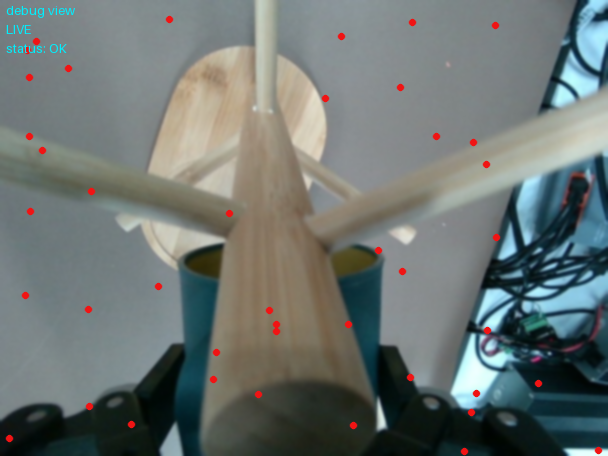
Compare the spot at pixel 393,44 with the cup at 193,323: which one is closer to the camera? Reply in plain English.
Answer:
Of the spot at pixel 393,44 and the cup at 193,323, the lower depth value goes to the cup at 193,323.
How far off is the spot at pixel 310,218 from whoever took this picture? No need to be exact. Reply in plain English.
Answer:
From the lens, the spot at pixel 310,218 is about 4 inches away.
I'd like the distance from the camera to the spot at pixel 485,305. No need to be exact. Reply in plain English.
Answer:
In this image, the depth of the spot at pixel 485,305 is roughly 18 inches.
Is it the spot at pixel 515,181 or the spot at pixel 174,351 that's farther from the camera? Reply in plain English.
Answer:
From the camera's viewpoint, the farther of the spot at pixel 515,181 and the spot at pixel 174,351 is the spot at pixel 174,351.
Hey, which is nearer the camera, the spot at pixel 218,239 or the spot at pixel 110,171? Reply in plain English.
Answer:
Out of the spot at pixel 218,239 and the spot at pixel 110,171, closest to the camera is the spot at pixel 110,171.
